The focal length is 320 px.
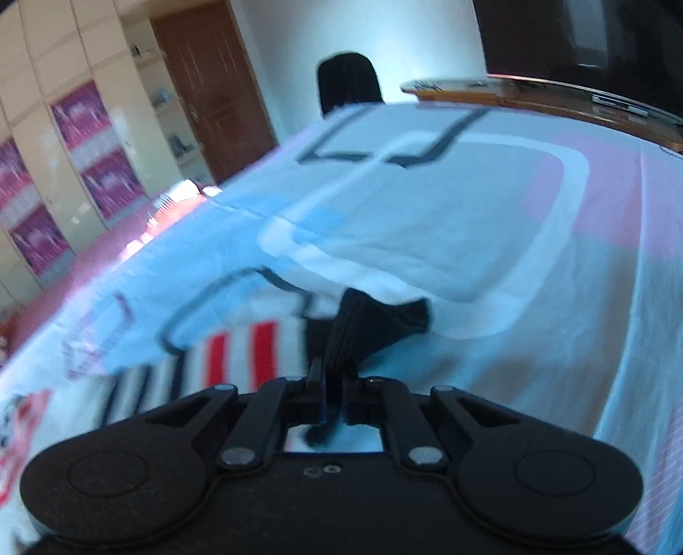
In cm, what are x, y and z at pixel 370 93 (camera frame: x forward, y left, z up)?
(201.1, -25.0, 146.9)

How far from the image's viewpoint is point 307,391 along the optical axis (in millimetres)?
95

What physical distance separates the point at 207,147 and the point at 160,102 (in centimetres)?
71.1

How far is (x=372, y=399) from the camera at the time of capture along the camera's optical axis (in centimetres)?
9.2

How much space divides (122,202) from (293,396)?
2616 millimetres

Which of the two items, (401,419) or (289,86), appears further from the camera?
(289,86)

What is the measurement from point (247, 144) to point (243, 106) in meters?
0.432

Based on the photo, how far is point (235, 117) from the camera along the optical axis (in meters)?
2.797

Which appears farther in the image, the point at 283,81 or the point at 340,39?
the point at 283,81

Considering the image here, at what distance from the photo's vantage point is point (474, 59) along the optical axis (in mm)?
1386

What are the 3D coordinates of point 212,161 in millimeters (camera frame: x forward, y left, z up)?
(2805, 1231, 1308)

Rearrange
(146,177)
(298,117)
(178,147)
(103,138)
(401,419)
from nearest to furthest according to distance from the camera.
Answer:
(401,419) < (103,138) < (146,177) < (178,147) < (298,117)

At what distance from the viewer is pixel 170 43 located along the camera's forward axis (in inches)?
76.70

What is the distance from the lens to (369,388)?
9.5 centimetres

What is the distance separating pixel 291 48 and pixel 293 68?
0.694 ft

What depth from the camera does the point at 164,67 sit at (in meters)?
2.045

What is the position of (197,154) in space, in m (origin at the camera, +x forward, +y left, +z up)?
(2.560, 1.290, 1.286)

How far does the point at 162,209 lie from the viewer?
123.4 cm

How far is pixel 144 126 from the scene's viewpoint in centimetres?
187.0

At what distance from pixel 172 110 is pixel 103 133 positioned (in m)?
0.827

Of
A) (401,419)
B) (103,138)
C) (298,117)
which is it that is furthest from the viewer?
(298,117)

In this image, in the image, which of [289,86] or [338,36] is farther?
[289,86]

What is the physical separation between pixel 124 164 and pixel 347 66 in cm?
184.5
